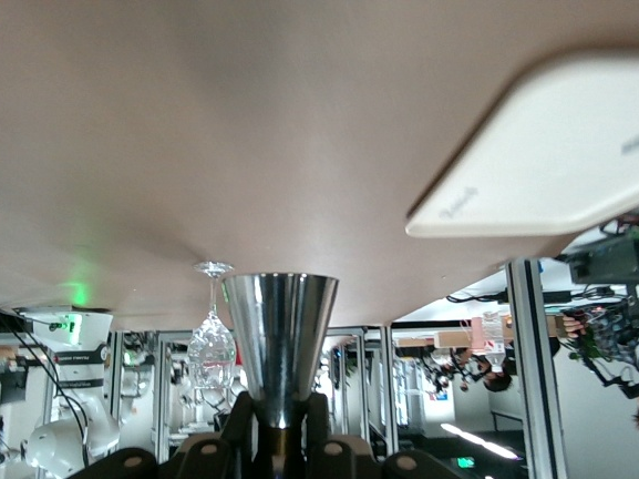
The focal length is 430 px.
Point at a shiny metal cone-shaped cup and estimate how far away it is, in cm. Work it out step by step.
Pixel: (280, 311)
Edges: (280, 273), (280, 428)
Span in the image = 428 - 273 = 155 px
Actual span ≈ 5.1 cm
Distance from the camera = focal length * actual span / span in the image = 430 * 5.1 / 155 = 14.1 cm
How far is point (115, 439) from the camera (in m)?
1.171
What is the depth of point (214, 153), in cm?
33.5
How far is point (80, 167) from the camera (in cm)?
35.1
